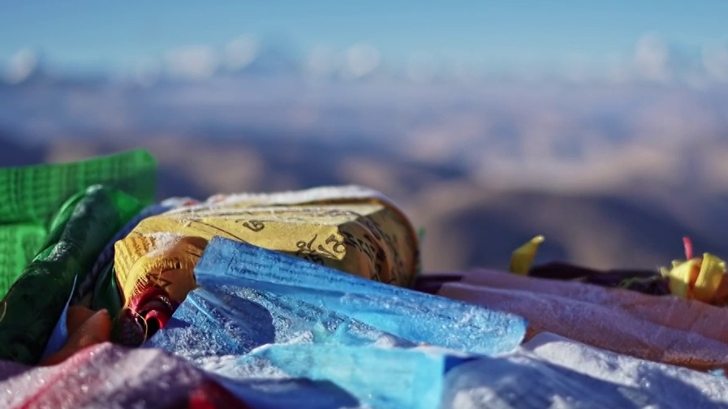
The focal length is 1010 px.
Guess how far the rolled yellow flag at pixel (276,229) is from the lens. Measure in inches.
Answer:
26.2in, roughly.
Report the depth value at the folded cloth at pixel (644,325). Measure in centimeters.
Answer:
Close to 68.4cm.
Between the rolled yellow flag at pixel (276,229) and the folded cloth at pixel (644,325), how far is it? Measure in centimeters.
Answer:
Somewhere around 25.4cm.
